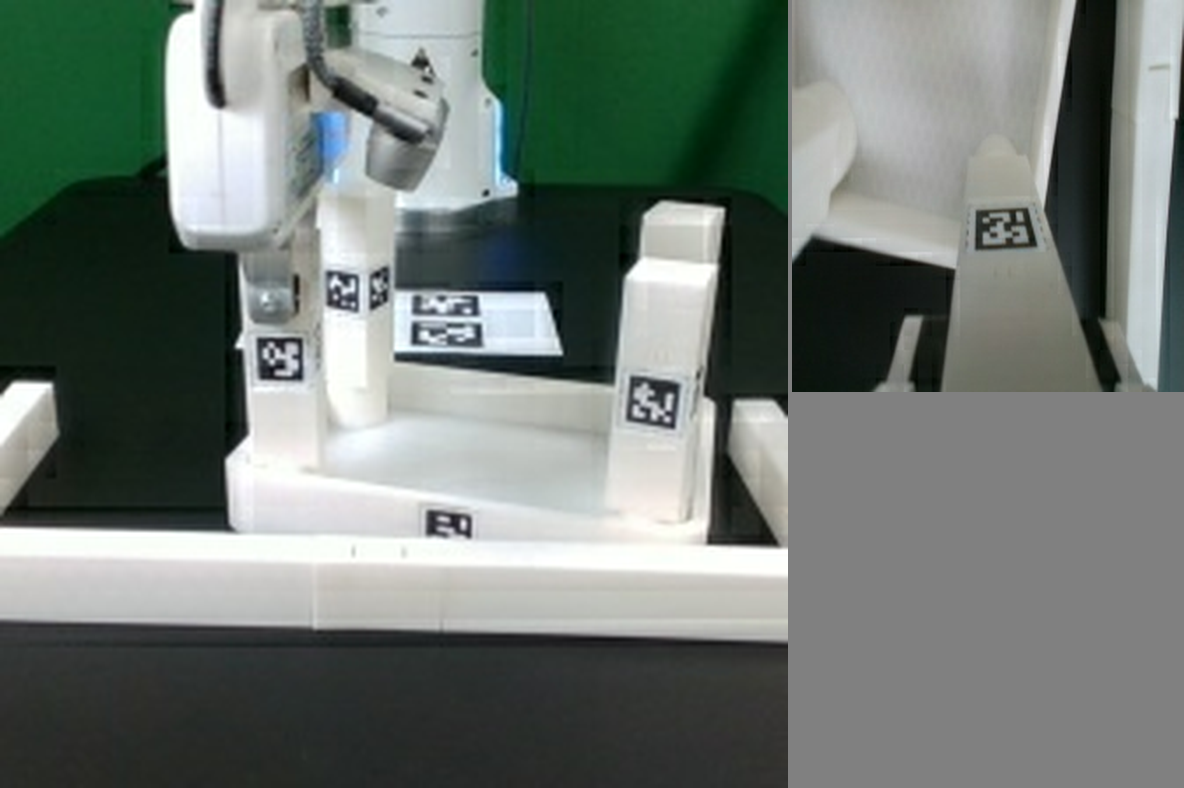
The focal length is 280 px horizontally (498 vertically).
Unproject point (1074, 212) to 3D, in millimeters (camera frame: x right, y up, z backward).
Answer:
(55, -7, -181)

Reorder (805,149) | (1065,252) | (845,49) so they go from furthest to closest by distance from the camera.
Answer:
(1065,252) → (845,49) → (805,149)

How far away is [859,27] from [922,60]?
0.119 ft

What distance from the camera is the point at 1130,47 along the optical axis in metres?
0.143

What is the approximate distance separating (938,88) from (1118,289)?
13.0 centimetres

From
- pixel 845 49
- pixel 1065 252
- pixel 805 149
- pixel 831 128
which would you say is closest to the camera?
pixel 805 149

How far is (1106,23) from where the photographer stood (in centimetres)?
16.0

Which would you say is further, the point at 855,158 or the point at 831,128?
the point at 855,158

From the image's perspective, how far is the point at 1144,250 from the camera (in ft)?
0.500

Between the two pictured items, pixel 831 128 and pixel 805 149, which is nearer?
pixel 805 149

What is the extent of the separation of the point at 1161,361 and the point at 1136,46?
13.8 centimetres

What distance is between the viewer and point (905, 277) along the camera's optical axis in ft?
0.610

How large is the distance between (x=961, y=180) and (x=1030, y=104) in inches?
2.00

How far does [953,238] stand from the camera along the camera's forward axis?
0.162 m

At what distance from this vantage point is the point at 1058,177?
6.94 inches

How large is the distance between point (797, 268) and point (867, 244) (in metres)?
0.070

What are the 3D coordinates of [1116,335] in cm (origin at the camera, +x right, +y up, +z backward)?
(3.7, -2.4, -8.2)

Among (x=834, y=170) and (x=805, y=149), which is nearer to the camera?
(x=805, y=149)

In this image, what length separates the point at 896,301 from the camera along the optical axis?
0.189 meters

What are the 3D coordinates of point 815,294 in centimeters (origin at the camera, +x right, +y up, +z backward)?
(-11.8, -3.9, -18.7)

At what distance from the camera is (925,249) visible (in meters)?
0.153

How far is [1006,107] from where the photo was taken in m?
0.166

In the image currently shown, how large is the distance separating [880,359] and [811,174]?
99mm
